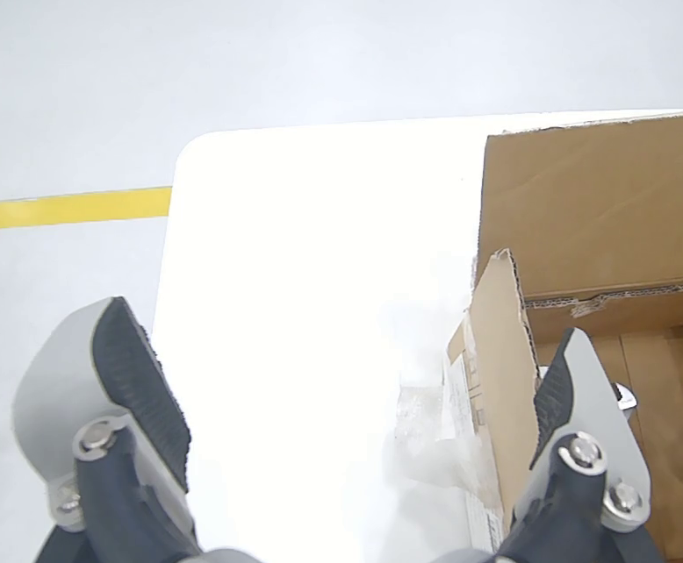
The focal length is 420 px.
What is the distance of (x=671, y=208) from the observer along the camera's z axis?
25.2cm

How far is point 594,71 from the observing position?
1.271m

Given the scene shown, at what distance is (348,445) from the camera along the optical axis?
42.4 centimetres

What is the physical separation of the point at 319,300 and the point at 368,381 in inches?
4.25

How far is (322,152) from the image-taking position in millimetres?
546

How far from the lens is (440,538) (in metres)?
0.384

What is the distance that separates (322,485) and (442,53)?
4.476 feet

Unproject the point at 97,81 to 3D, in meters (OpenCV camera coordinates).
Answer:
(-0.838, -0.687, 1.461)

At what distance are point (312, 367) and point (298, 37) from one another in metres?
1.334

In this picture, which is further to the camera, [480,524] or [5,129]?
[5,129]

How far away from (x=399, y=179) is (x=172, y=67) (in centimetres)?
127.1

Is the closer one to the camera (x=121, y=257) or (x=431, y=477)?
(x=431, y=477)

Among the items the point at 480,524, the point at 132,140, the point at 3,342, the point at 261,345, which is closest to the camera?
the point at 480,524

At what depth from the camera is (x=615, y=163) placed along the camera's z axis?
239 millimetres

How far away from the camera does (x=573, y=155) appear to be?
23.8 centimetres

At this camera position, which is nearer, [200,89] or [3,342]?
[3,342]

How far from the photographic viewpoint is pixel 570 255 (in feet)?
0.888

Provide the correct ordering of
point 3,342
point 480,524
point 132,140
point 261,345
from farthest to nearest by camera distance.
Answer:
point 132,140 > point 3,342 > point 261,345 > point 480,524

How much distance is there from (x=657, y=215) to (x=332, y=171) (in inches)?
14.29

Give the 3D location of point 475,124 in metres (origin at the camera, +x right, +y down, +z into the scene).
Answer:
(0.171, -0.199, 0.539)

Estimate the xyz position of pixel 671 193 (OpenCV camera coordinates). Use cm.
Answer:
(20.2, -5.4, 24.7)

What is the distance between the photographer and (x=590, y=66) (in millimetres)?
1281

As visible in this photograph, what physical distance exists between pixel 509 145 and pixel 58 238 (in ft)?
4.644
